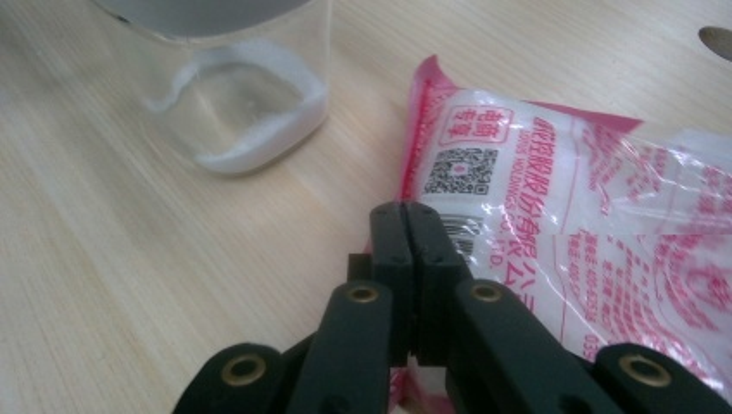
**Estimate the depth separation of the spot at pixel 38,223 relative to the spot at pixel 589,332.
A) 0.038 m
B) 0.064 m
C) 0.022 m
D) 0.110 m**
A)

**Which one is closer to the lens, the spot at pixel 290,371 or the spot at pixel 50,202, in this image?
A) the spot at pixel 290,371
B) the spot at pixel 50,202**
A)

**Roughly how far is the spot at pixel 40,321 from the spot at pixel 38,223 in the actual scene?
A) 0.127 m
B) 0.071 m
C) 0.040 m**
C)

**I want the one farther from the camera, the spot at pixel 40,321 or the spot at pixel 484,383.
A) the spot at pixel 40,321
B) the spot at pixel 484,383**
A)

